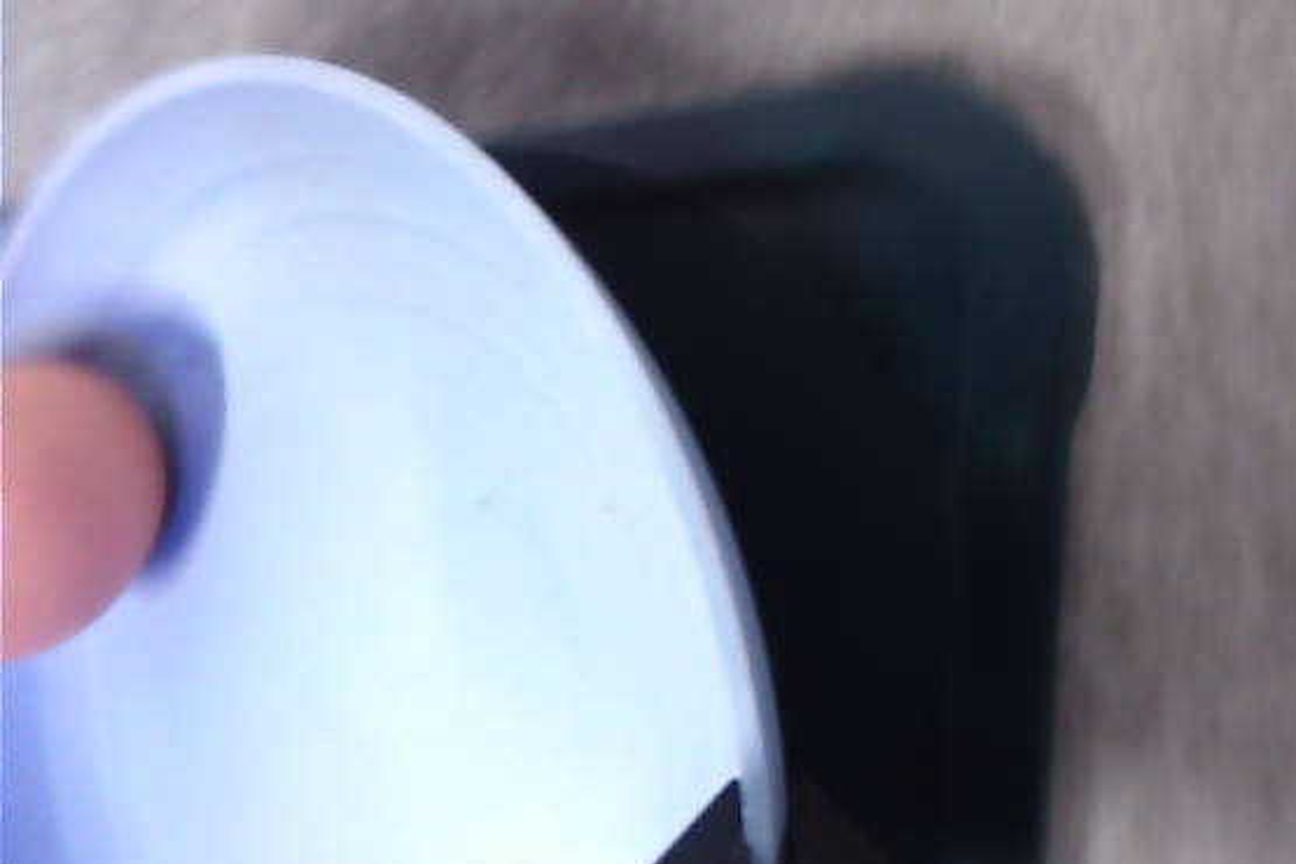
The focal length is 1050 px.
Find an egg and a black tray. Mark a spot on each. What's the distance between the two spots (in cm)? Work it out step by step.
Egg: pixel (73, 505), depth ≈ 16.6 cm
Black tray: pixel (935, 465), depth ≈ 12.3 cm
Gap in the image plane ≈ 12.8 cm
Depth gap = 16.6 - 12.3 = 4.3 cm
Straight-line distance = sqrt(gap in the image plane^2 + depth gap^2) = sqrt(12.8^2 + 4.3^2) = 13.5 cm
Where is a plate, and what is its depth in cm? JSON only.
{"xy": [421, 655], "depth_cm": 16.4}
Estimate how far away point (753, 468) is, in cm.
13.6
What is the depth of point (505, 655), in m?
0.15
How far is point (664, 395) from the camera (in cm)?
10.8
